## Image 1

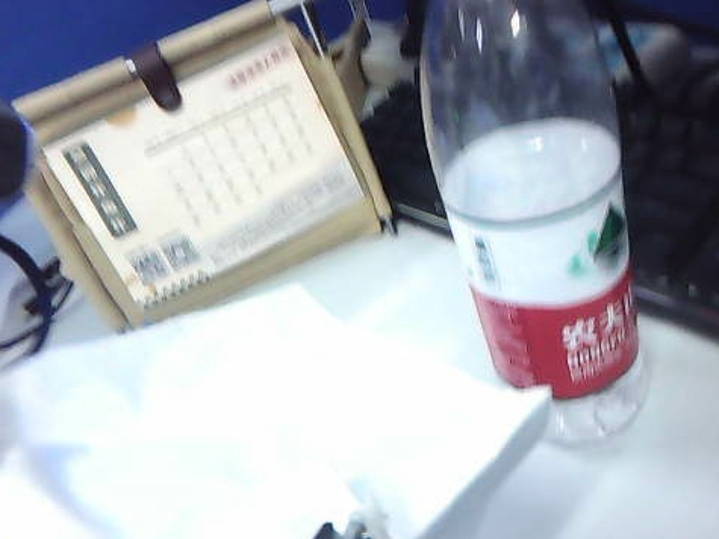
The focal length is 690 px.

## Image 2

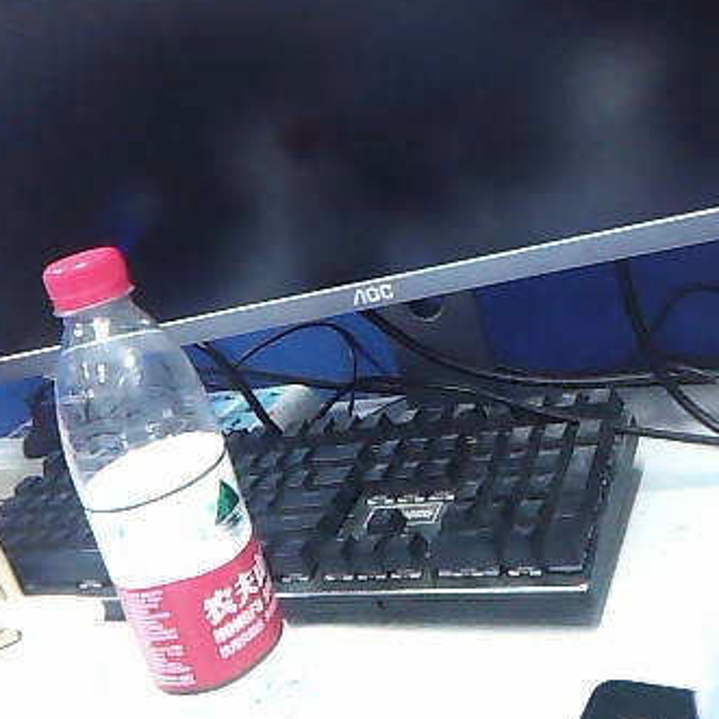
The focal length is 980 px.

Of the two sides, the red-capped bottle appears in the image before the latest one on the right.
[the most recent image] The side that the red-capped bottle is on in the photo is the left.
